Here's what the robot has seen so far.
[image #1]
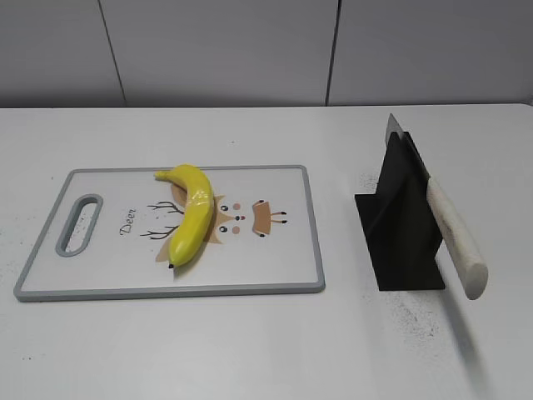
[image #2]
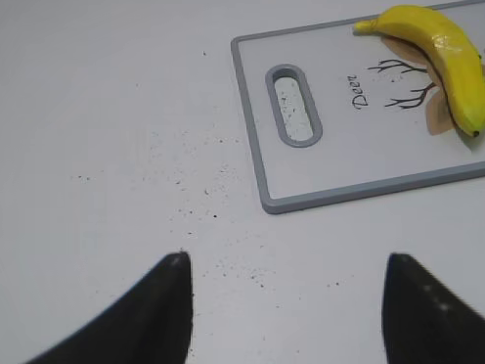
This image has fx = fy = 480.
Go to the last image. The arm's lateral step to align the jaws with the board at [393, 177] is 92mm to the right.
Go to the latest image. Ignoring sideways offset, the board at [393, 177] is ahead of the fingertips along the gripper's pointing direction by 272mm.
